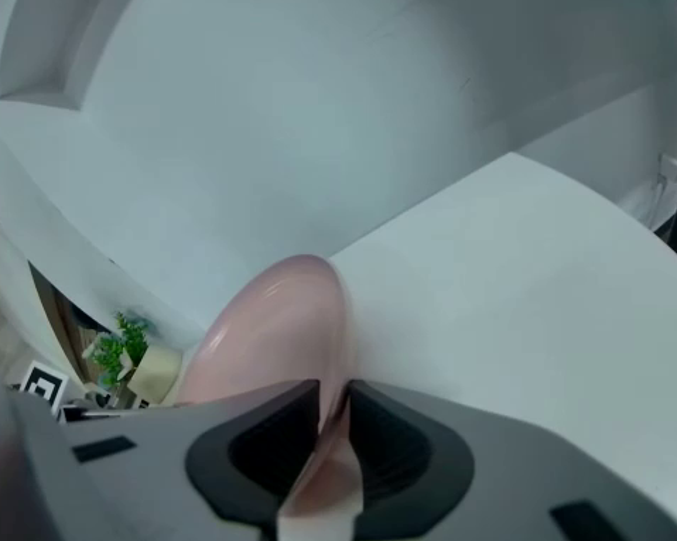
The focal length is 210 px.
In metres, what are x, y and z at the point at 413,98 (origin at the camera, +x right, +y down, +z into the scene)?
(0.114, -0.267, 0.272)

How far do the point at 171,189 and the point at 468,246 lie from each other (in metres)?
0.481

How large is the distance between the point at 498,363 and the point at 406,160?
346 mm

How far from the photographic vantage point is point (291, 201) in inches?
15.17

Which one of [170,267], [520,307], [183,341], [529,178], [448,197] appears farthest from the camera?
[183,341]

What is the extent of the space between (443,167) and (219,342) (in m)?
0.437

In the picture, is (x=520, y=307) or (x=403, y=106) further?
(x=403, y=106)

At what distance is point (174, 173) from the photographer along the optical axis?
1.072 feet

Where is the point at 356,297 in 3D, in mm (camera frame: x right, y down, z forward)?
(15, 22, 176)

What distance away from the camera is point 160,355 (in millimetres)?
347

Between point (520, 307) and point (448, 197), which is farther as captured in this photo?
point (448, 197)

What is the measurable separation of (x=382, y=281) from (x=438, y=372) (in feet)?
0.281

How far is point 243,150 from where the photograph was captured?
12.80 inches

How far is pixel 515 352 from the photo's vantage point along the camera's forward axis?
0.079 metres

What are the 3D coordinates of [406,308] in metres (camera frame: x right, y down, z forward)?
(0.045, 0.025, 0.138)

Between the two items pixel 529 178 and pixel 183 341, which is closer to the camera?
pixel 529 178

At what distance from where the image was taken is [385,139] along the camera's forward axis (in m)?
0.315

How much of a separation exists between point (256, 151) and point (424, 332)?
1.216 ft

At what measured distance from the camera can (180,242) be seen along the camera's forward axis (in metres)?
0.326

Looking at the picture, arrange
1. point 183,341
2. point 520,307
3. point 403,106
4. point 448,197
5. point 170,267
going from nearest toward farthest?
1. point 520,307
2. point 448,197
3. point 403,106
4. point 170,267
5. point 183,341

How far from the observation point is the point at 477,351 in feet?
0.301

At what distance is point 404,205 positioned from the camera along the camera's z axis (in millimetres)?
383

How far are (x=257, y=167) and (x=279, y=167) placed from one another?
1.49 inches
